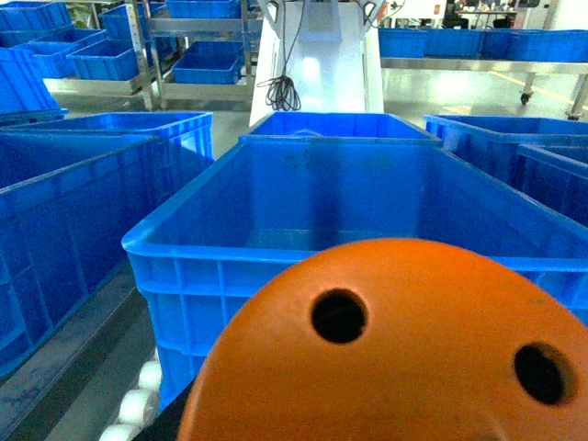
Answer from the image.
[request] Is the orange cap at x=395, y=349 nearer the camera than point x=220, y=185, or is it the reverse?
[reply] Going with the orange cap at x=395, y=349.
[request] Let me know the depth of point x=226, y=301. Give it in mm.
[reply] Point x=226, y=301 sits about 231 millimetres away.
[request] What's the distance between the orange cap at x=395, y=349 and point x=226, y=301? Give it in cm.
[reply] Around 17.8 centimetres.
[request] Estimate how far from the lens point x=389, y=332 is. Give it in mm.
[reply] Its depth is about 67 millimetres.
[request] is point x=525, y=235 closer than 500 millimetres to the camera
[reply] Yep
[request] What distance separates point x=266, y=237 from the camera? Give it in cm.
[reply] I'd say 62.5 centimetres.
